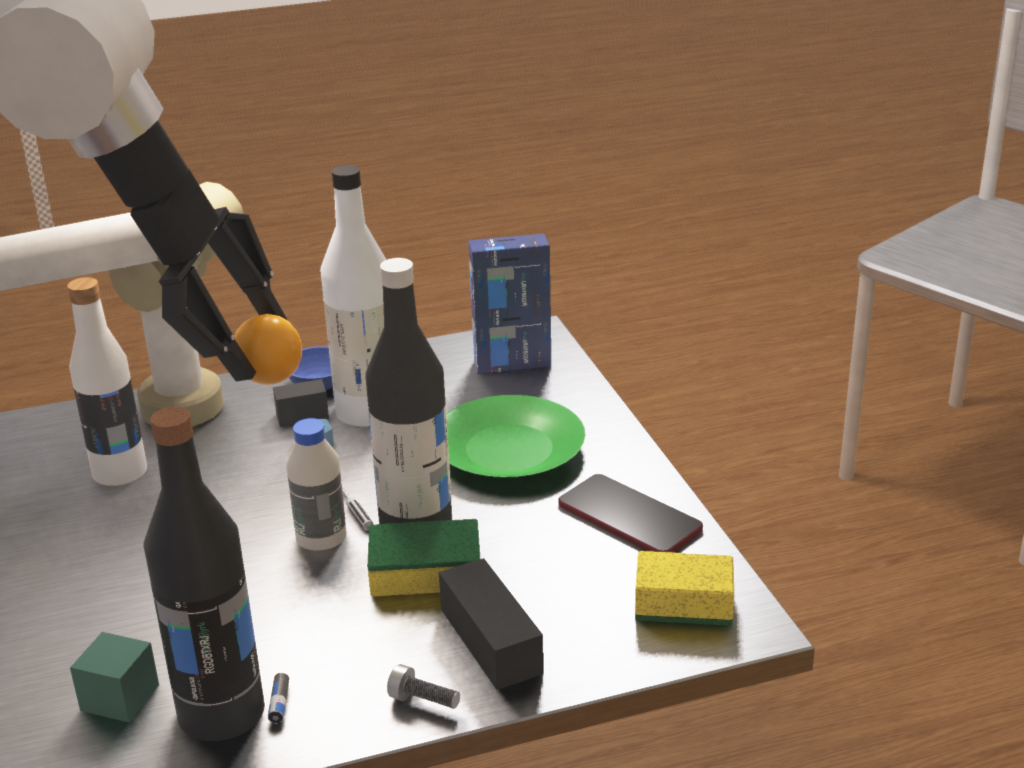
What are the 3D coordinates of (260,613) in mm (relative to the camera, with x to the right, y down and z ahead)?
(-241, 219, 1356)

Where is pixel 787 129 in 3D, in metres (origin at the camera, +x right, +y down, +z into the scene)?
(0.850, -0.785, 4.374)

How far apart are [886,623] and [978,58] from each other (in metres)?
3.165

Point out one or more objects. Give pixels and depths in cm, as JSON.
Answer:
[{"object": "plate", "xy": [512, 435], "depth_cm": 161.3}]

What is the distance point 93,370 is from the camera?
4.869ft

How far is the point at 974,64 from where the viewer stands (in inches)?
191.89

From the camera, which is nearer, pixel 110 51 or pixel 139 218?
pixel 110 51

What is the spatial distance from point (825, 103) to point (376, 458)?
3509 mm

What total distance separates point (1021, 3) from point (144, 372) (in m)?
1.947

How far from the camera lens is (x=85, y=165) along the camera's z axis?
427.4 cm

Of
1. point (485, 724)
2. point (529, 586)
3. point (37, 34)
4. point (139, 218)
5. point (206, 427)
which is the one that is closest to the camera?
point (37, 34)

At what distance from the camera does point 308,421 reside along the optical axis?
1406 mm

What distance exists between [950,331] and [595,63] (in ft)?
7.115

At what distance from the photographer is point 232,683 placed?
118.7 centimetres

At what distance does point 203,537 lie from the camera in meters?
1.119

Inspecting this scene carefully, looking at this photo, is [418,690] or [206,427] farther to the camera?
[206,427]

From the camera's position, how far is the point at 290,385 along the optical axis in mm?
1660

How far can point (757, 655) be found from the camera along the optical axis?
4.216ft
